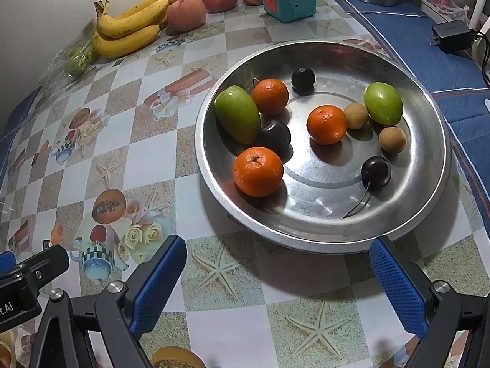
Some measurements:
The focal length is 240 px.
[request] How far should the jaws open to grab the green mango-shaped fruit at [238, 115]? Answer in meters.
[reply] About 0.036m
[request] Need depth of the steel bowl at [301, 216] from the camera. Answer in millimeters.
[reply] About 190mm
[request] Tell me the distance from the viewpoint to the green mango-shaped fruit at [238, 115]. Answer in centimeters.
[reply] About 20.2cm
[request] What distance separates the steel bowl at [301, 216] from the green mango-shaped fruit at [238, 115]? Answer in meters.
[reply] About 0.103m
